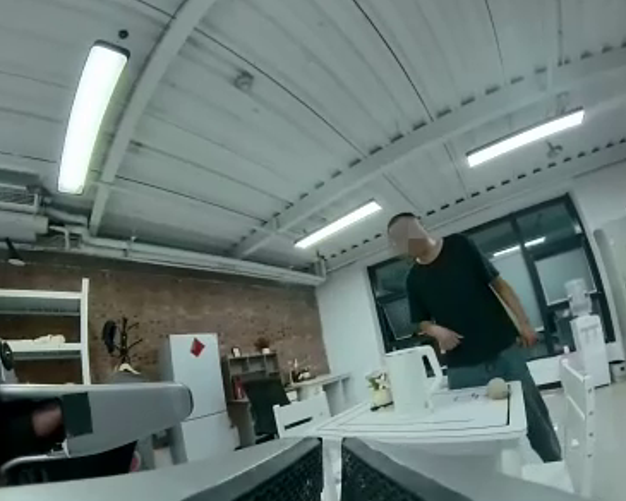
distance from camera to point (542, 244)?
Approximately 118.7 in.

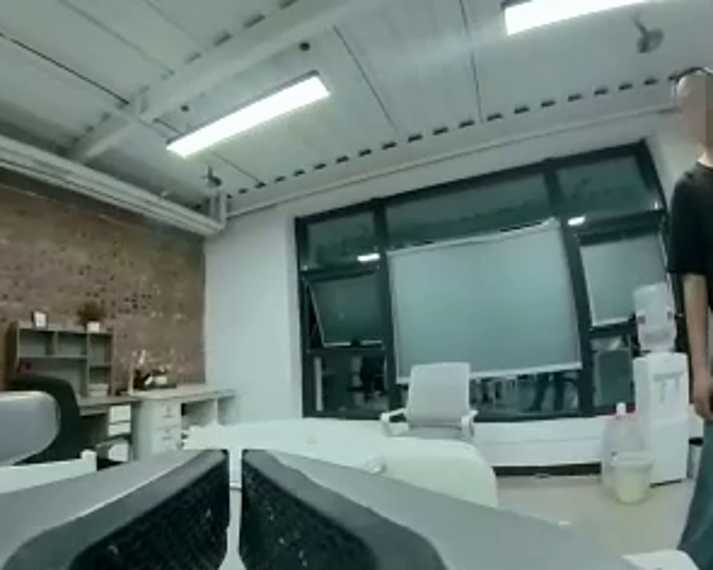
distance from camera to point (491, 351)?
Approximately 129.2 in.

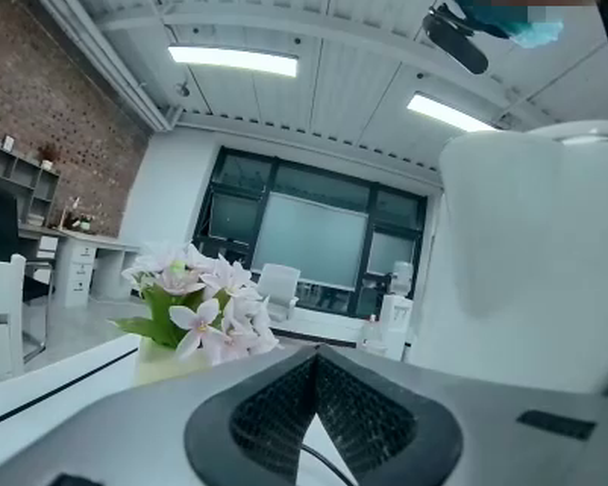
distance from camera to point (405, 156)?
Approximately 121.4 in.

